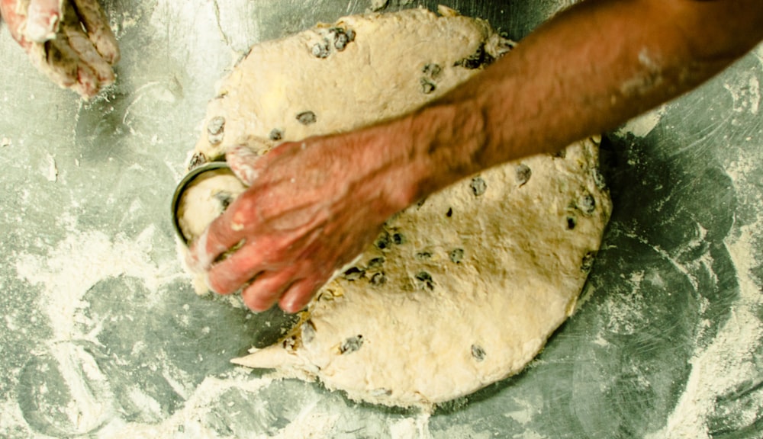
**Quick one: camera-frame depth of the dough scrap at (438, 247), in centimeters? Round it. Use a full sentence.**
The camera sees the dough scrap at (438, 247) at a depth of 60 centimeters.

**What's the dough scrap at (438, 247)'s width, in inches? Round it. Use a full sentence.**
The physical width of the dough scrap at (438, 247) comes out to 14 inches.

